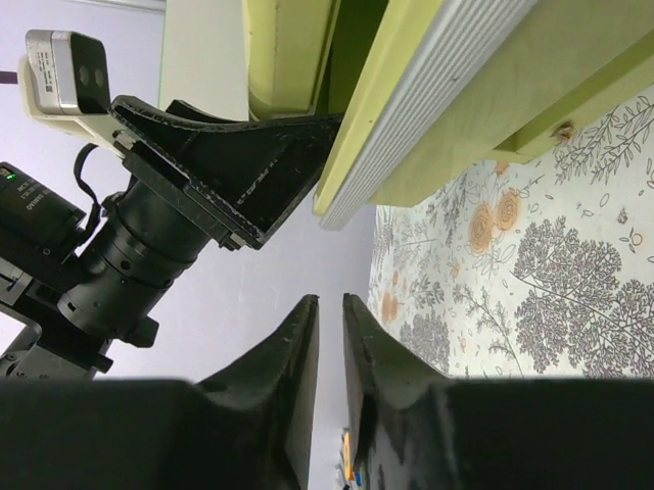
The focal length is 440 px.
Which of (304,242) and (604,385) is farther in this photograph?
(304,242)

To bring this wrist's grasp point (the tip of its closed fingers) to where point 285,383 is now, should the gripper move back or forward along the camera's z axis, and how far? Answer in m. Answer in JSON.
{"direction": "back", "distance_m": 0.073}

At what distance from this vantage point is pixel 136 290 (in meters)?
0.268

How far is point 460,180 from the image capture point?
394 millimetres

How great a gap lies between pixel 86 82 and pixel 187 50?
0.315 meters

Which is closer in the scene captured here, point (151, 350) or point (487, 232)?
point (487, 232)

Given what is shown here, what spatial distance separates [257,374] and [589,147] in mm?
225

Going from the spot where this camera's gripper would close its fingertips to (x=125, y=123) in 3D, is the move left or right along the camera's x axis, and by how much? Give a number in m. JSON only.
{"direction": "left", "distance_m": 0.099}

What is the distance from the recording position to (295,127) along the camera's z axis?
22.6 cm

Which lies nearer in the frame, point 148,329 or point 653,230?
point 653,230

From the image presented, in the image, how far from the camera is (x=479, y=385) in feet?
0.109

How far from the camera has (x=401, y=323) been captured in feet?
1.738

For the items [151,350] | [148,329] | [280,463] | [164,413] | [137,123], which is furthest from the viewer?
[151,350]

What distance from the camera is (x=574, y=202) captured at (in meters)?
0.238

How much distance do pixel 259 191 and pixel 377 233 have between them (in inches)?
18.87

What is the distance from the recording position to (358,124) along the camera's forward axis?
0.133m

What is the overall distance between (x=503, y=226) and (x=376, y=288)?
0.374m

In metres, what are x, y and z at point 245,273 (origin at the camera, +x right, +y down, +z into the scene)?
(-0.144, 0.050, 0.787)

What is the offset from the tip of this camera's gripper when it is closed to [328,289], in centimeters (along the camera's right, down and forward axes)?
(0.2, 6.1, 65.5)

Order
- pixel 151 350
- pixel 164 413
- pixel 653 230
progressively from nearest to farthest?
pixel 164 413
pixel 653 230
pixel 151 350

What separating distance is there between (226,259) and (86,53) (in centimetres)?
55.4

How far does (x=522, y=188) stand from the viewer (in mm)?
291

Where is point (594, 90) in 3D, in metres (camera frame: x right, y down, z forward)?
(0.125, -0.072, 0.204)

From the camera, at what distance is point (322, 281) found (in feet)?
2.631

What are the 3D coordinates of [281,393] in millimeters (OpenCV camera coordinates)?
(-7, 23, 68)

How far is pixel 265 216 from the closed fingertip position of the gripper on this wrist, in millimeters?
99

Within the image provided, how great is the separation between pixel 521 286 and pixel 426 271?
180 millimetres
